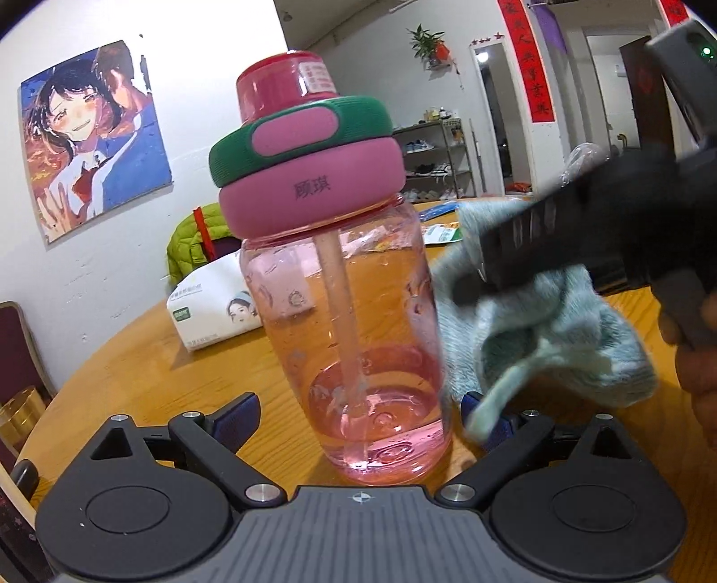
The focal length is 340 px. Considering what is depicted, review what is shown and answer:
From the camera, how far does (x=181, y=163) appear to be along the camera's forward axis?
5.233 ft

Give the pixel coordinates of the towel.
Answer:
(560, 332)

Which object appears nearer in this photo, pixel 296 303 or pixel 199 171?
pixel 296 303

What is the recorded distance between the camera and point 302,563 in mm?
42

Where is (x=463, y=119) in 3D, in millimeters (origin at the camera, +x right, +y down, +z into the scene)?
(1098, -2155, 3033)

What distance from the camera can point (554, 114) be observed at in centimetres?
223.7

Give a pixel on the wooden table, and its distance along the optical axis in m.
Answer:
(134, 372), 0.410 m

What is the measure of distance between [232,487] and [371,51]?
4.675 m

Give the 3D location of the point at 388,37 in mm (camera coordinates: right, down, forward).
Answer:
(323, -3400, 2982)

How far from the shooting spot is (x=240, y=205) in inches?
4.13

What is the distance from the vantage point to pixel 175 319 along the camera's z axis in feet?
1.337

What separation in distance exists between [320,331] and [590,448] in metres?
0.097

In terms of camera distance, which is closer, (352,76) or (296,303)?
(296,303)

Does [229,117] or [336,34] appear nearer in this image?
[229,117]

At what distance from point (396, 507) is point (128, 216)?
2.022 m

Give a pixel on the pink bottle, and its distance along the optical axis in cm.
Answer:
(345, 314), 11.8 cm

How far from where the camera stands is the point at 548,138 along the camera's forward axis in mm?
2382

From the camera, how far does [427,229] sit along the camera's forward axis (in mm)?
609

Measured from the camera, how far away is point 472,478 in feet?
0.218

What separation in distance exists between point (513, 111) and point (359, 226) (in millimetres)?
3596
